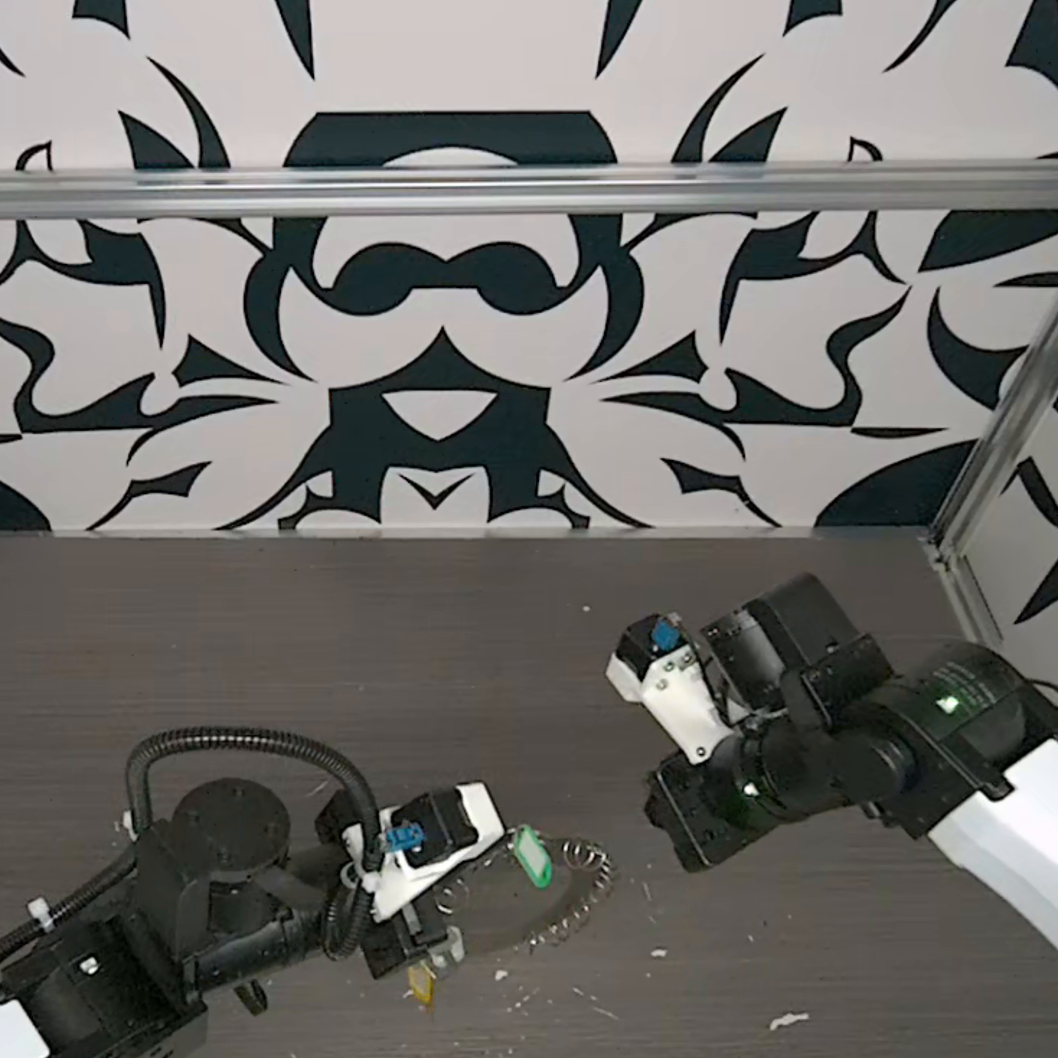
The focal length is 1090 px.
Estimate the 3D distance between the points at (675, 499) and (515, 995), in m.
0.61
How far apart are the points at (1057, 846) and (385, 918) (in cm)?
31.8
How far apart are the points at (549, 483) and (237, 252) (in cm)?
42.8
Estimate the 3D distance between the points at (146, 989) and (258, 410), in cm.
74.1
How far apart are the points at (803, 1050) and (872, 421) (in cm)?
64.9
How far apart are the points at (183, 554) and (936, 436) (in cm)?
83.1
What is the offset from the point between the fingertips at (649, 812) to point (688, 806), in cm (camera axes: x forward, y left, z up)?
-10.3, 0.2, 1.9
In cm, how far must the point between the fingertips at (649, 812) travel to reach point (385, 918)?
23.7
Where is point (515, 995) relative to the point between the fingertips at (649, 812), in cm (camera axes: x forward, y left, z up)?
16.1, 7.3, -17.6
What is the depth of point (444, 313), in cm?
106.2
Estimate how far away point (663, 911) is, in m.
0.95
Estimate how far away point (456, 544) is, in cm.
125.2
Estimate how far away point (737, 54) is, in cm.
87.3
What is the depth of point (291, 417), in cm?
114.6
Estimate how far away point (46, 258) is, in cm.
101.0
